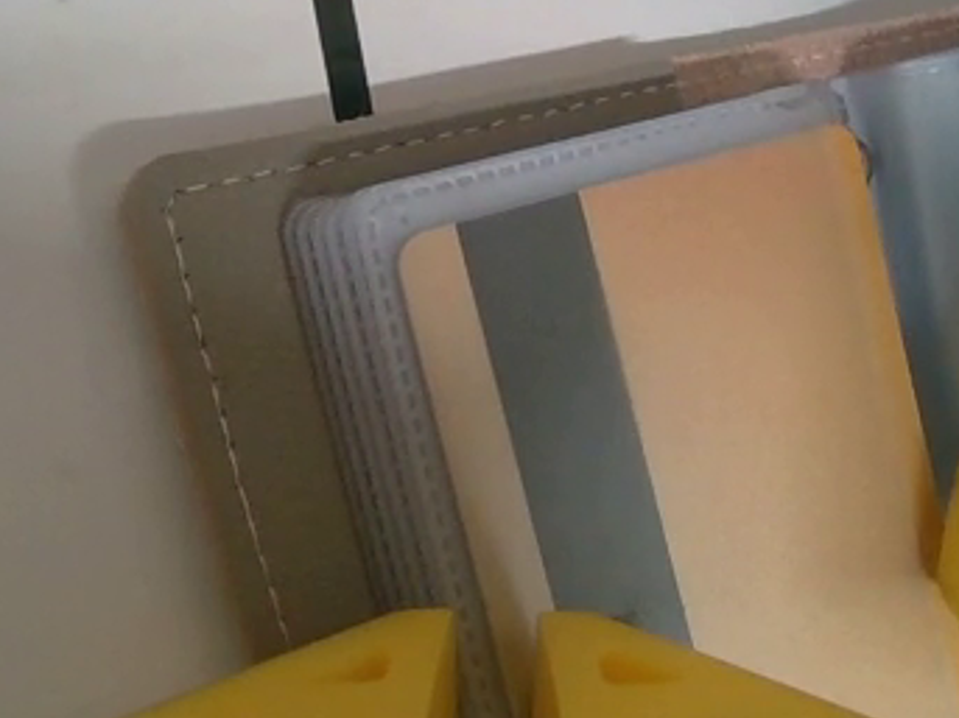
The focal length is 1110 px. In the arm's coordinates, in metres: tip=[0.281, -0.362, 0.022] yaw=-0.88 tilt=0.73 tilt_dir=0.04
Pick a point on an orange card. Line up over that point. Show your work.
Orange card: at (739, 423)
Spot straight below the gripper: (497, 663)
Gap right in the image ≈ 0.025 m
Gap up in the image ≈ 0.019 m
Image right, in the arm's axes = (cos(yaw), sin(yaw)) = (cos(-0.88), sin(-0.88)) = (0.637, -0.771)
Image up, in the arm's axes = (-sin(yaw), cos(yaw)) = (0.771, 0.637)
Move = gap right × image right + gap up × image up = 0.025 × (0.637, -0.771) + 0.019 × (0.771, 0.637) = (0.031, -0.007) m
Goal = tip + move = (0.281, -0.362) + (0.031, -0.007) = (0.312, -0.369) m
Length of the move = √(0.031² + (-0.007)²) = 0.032 m
Already lined up (within 0.02 m)? 0.032 ≥ 0.02, so no
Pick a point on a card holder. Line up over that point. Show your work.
Card holder: at (222, 367)
Spot straight below the gripper: (497, 663)
Gap right in the image ≈ -0.022 m
Gap up in the image ≈ 0.025 m
Image right, in the arm's axes = (cos(yaw), sin(yaw)) = (cos(-0.88), sin(-0.88)) = (0.637, -0.771)
Image up, in the arm's axes = (-sin(yaw), cos(yaw)) = (0.771, 0.637)
Move = gap right × image right + gap up × image up = -0.022 × (0.637, -0.771) + 0.025 × (0.771, 0.637) = (0.005, 0.033) m
Goal = tip + move = (0.281, -0.362) + (0.005, 0.033) = (0.286, -0.329) m
Length of the move = √(0.005² + 0.033²) = 0.033 m
Already lined up (within 0.02 m)? 0.033 ≥ 0.02, so no
